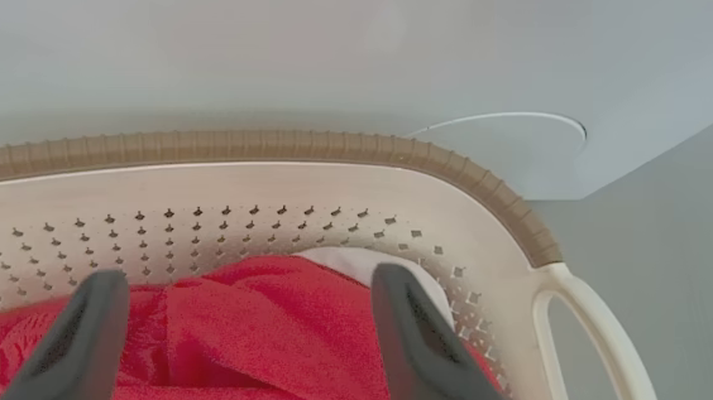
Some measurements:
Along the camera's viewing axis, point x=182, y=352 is 240 mm out.
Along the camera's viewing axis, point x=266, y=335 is 244 mm out.
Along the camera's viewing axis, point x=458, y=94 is 292 mm out.
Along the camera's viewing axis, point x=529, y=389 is 225 mm out.
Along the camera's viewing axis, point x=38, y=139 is 261 mm out.
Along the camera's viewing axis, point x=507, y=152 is 369 mm out.
